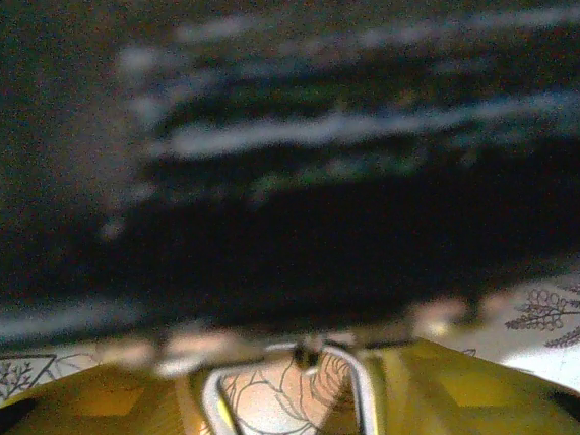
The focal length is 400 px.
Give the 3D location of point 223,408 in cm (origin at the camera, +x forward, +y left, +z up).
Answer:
(9.4, 1.6, -4.5)

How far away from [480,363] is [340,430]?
38 mm

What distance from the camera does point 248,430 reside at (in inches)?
3.69

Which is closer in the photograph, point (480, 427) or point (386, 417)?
point (480, 427)

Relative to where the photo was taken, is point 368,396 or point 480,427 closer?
point 480,427

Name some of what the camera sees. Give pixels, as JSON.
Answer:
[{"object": "blurred box", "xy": [312, 169]}]

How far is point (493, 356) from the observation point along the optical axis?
0.10m

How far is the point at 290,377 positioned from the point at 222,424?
0.02 meters

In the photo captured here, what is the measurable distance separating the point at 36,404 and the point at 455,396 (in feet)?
0.24

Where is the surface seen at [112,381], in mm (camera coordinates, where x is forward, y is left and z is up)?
(72, 33, -30)

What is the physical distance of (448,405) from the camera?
0.204 feet

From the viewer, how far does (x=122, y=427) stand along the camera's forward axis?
0.06 meters

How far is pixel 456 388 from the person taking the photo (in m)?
0.07

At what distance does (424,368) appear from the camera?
0.07 meters

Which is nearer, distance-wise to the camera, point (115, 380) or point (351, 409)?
point (115, 380)

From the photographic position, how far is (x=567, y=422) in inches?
2.26

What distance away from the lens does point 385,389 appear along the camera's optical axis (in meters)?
0.08
